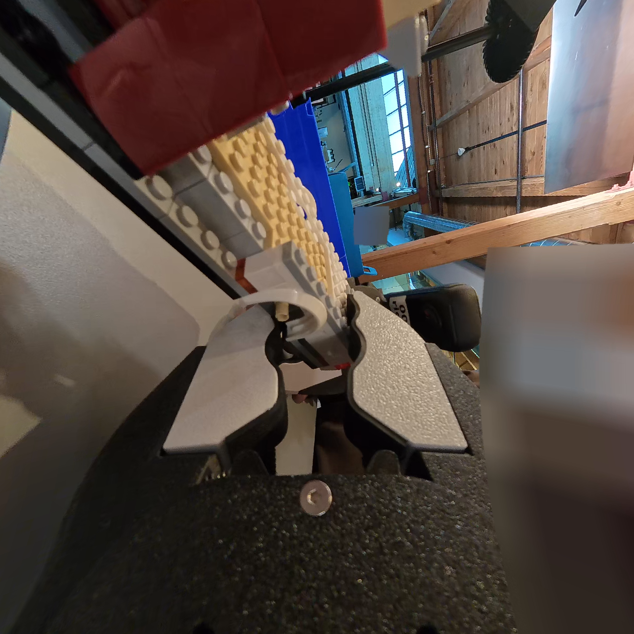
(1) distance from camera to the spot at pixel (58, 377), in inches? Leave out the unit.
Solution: 3.5
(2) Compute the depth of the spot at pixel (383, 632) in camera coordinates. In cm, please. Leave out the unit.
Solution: 3.6
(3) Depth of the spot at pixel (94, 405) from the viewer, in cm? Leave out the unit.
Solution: 9.8
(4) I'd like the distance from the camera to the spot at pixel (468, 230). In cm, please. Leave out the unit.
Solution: 179.0
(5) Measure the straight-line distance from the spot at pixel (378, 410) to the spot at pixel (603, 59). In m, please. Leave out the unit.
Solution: 2.635
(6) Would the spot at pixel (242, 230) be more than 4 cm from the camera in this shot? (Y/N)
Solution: Y.
